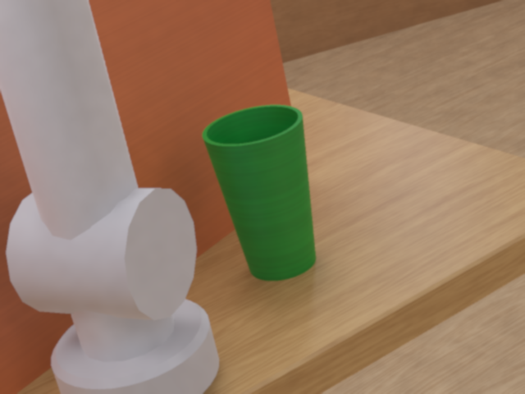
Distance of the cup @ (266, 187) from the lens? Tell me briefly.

From the lens, the cup @ (266, 187) is about 68.2 cm away.

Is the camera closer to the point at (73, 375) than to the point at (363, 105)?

yes

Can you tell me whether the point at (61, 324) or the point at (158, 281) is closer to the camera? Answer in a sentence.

The point at (61, 324) and the point at (158, 281) differ in depth, and the closer of them is the point at (158, 281).

